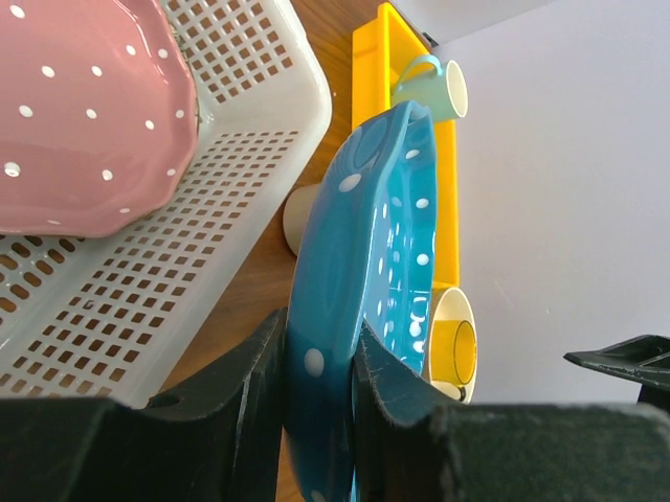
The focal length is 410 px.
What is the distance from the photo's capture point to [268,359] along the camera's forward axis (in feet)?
0.32

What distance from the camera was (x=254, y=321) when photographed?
0.39m

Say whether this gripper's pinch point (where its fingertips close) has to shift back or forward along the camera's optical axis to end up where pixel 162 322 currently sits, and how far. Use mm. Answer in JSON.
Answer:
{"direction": "forward", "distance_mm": 65}

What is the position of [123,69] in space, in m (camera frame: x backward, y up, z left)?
(-0.271, 0.124, 0.147)

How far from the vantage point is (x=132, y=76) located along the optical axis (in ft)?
0.91

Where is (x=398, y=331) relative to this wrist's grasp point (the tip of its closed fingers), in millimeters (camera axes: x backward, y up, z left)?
(-104, -23, -43)

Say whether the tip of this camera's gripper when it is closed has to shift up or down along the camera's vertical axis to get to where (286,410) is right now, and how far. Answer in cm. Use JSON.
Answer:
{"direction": "down", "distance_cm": 2.0}

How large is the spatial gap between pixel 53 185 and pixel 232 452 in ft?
0.76

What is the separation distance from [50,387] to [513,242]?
76.4 centimetres

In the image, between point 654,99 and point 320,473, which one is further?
point 654,99

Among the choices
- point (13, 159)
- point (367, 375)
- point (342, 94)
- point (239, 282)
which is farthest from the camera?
point (342, 94)

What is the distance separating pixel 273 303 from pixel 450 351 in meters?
0.26

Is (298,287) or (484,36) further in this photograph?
(484,36)

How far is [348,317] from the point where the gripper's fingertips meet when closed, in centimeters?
4.0

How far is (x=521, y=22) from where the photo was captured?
31.21 inches

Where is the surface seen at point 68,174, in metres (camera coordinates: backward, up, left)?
(-0.236, 0.047, 0.160)

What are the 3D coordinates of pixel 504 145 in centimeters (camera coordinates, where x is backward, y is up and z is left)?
(-80.6, 21.6, -32.2)

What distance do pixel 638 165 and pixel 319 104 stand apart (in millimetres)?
623

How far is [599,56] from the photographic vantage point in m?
0.71

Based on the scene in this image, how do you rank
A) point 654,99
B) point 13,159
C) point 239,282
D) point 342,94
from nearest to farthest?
point 13,159
point 239,282
point 342,94
point 654,99

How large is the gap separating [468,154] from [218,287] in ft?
2.41

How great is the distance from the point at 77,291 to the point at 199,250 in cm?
8.0

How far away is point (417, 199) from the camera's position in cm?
24.9

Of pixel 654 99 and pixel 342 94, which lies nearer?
pixel 342 94

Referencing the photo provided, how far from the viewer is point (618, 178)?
0.69 metres

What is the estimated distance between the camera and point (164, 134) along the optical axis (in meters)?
0.29

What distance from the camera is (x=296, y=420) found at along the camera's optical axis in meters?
0.11
